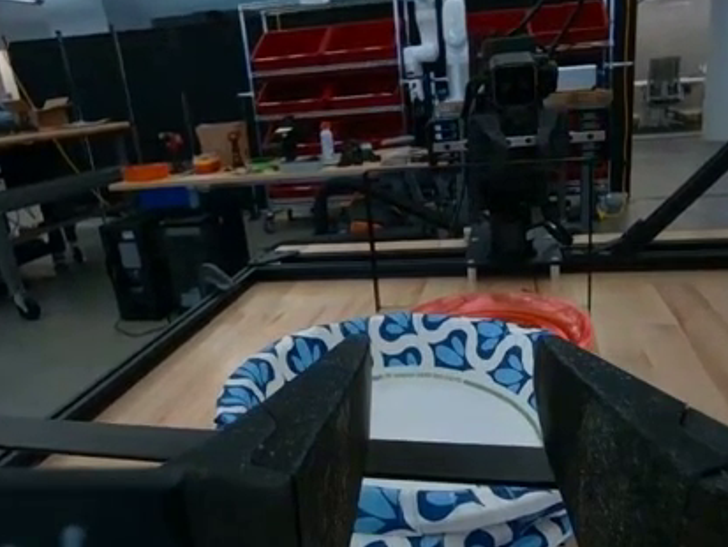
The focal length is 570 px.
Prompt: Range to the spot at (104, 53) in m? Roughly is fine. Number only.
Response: 4.4

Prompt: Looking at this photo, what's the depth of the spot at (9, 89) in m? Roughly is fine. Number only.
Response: 4.9

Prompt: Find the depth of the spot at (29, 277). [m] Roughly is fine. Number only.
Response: 4.6

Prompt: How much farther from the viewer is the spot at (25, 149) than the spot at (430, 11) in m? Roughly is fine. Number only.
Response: 1.5

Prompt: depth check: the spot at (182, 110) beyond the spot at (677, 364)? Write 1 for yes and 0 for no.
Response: 1

